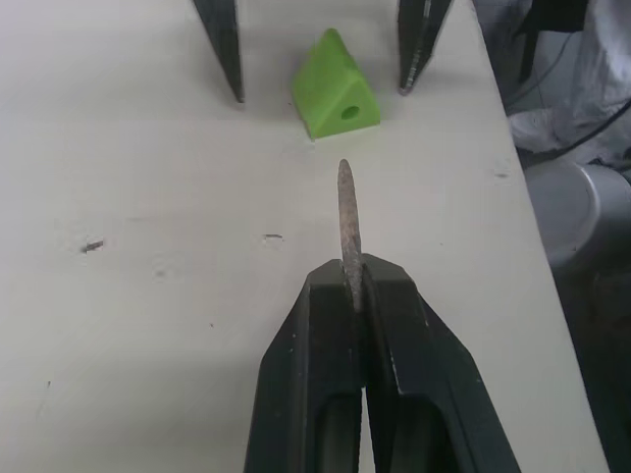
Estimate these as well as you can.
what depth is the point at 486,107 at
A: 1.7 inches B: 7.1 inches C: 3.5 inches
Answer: B
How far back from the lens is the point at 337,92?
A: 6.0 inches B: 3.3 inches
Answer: A
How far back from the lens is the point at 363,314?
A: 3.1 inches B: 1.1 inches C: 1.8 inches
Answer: A
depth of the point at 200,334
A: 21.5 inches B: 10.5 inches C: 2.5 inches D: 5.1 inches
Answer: D
